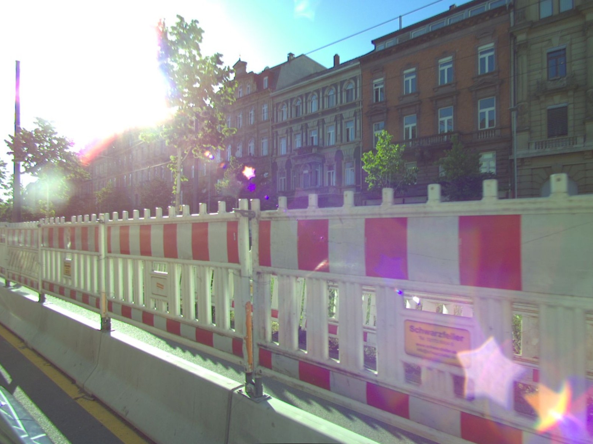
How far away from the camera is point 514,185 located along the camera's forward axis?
2485 centimetres

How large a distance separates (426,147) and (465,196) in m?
6.14

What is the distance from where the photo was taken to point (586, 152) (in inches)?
862

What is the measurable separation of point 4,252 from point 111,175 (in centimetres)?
7386

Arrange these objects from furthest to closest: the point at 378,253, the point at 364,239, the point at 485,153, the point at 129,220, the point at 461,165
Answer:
the point at 129,220 → the point at 364,239 → the point at 485,153 → the point at 461,165 → the point at 378,253

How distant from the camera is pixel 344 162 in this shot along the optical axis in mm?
34641

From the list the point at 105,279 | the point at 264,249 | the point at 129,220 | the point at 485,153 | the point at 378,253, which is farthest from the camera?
the point at 129,220

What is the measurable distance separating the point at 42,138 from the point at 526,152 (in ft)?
87.9

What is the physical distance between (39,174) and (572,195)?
94.2 ft

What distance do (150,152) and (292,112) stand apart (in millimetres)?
65253

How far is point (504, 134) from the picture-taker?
83.2ft

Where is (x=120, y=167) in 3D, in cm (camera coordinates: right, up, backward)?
(-3299, 993, -6979)

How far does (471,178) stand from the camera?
26.8 meters

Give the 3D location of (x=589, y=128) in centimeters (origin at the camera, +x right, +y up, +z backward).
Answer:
(1751, 544, -2181)

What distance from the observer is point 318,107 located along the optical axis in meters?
1.82

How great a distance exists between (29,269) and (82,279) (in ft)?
15.9

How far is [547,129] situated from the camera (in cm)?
2383

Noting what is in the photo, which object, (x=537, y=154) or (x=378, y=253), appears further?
(x=537, y=154)

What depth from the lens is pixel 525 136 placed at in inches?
947

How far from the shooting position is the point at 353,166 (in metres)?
33.8

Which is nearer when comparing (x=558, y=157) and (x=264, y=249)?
(x=264, y=249)

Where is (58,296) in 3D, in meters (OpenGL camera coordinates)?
(-5.48, -1.68, -8.63)

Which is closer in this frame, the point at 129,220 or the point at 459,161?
the point at 459,161
